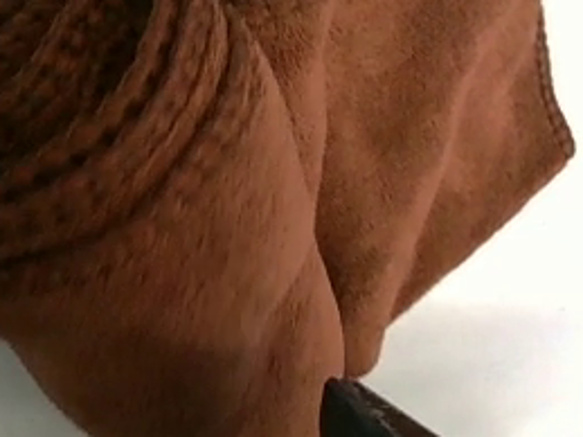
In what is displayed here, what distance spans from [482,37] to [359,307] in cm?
7.3

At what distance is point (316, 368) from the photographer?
0.170 metres

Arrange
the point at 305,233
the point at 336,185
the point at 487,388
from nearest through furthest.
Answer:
the point at 305,233 < the point at 336,185 < the point at 487,388

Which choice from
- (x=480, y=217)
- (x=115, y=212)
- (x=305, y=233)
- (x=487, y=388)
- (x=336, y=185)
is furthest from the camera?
(x=487, y=388)

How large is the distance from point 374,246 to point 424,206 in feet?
0.061

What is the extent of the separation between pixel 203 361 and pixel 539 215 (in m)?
0.218

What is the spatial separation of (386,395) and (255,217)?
20.0cm

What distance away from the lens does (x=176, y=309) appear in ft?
0.442

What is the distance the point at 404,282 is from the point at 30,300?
0.141m

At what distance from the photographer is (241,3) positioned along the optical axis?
0.154m

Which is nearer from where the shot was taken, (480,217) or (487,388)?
(480,217)

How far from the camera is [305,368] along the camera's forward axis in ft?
0.545

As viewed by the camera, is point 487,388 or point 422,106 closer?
point 422,106

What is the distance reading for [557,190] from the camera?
33.5 centimetres

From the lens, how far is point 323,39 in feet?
0.543

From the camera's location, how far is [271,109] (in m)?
0.135

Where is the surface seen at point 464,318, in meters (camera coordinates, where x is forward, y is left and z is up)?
(0.336, -0.063, -0.037)

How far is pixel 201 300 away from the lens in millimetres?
136

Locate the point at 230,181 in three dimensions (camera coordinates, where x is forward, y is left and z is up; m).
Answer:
(0.130, 0.009, 0.005)

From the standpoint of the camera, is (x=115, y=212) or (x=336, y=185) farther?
(x=336, y=185)

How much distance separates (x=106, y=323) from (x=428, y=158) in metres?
0.117

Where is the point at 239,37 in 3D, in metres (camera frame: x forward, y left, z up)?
(0.131, 0.008, 0.027)

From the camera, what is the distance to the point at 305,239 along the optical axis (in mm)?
154
